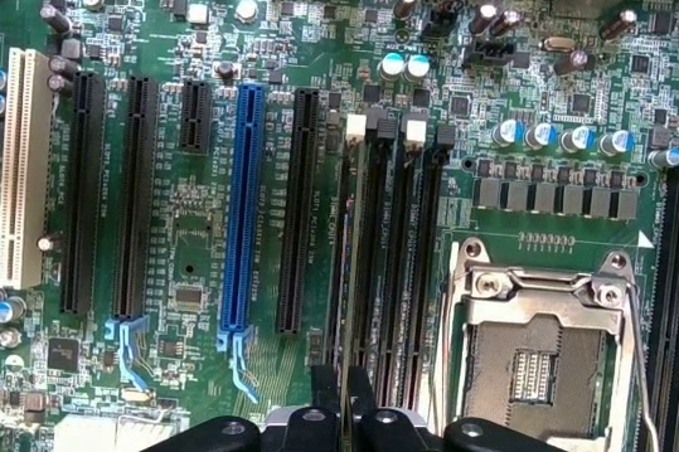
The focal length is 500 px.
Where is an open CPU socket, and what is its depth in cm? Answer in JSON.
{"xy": [534, 361], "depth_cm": 18.9}
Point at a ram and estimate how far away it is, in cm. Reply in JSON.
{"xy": [348, 273], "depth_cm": 18.9}
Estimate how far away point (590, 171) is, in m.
0.19
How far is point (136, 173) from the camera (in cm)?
18.1
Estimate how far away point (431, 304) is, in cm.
18.9
